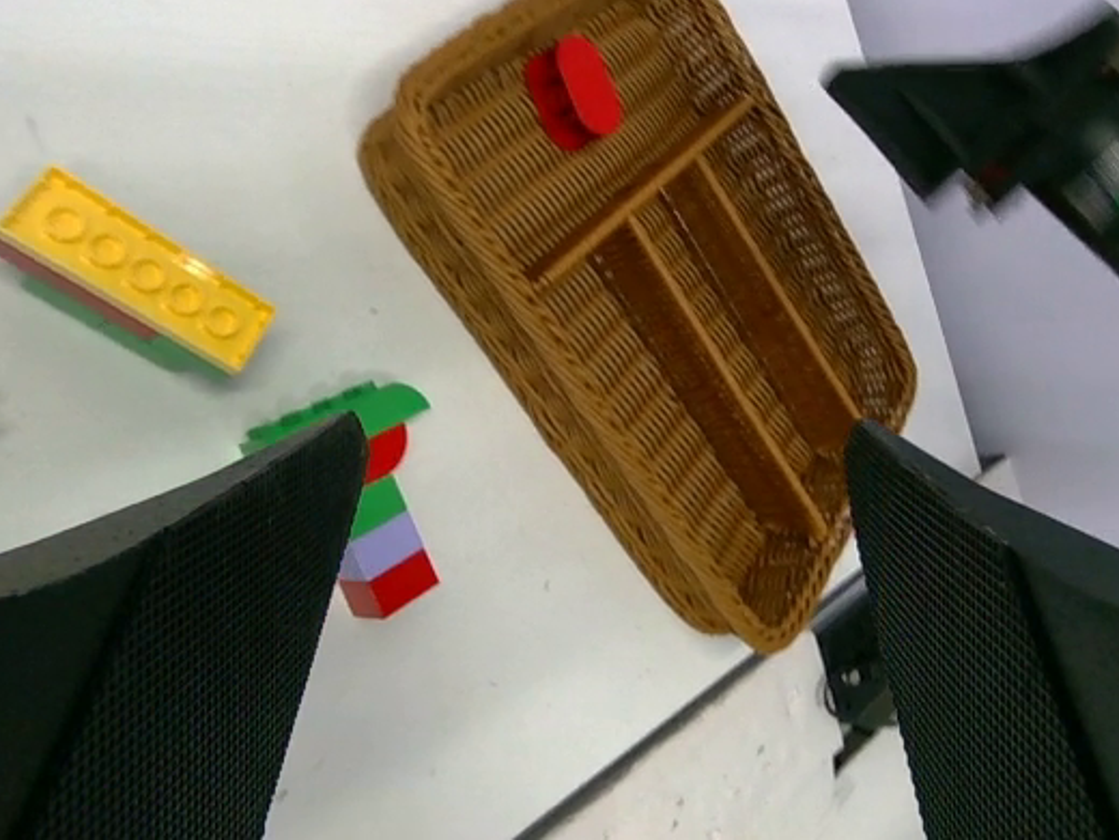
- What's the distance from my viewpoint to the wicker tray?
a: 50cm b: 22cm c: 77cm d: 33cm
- a
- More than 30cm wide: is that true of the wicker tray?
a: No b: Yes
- b
